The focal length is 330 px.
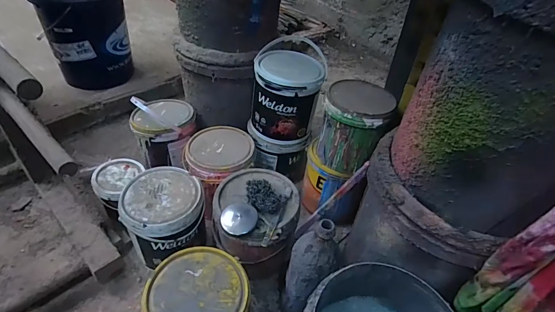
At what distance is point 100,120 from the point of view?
1.22 meters

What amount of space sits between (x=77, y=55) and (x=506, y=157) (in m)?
1.39

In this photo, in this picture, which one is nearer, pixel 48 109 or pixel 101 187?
pixel 101 187

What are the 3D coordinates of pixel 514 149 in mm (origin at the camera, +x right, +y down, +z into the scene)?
(282, -7, 396)

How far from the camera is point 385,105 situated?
0.77 meters

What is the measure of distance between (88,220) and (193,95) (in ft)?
1.44

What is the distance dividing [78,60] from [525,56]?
4.560 feet

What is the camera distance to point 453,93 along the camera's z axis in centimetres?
43.1

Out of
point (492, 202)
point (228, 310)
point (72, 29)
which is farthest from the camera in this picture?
point (72, 29)

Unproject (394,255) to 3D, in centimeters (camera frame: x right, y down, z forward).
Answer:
(22.1, 18.7, 62.9)

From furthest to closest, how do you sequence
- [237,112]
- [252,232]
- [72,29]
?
[72,29], [237,112], [252,232]

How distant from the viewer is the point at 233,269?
0.61 metres

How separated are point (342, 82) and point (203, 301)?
1.931ft

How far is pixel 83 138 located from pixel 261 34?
2.476 ft

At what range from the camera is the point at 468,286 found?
0.55 meters

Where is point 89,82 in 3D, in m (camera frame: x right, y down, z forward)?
(-0.774, -0.301, 1.369)

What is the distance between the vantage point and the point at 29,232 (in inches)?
33.82

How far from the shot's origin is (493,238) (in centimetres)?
49.3

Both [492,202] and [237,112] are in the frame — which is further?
[237,112]

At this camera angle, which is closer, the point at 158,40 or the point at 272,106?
the point at 272,106

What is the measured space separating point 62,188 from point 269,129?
0.58m

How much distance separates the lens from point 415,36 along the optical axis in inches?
28.27

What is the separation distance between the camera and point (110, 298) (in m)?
0.76
